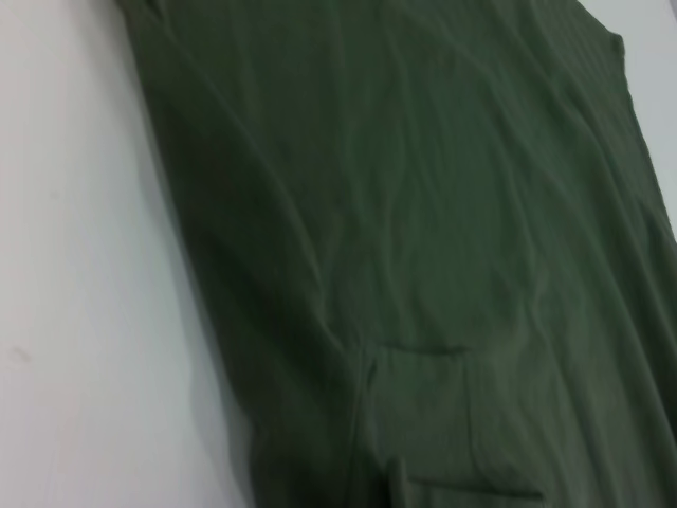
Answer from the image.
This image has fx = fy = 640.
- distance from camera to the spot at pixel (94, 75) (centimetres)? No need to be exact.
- 21 centimetres.
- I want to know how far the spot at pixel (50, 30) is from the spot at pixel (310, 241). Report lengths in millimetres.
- Roughly 107 millimetres.
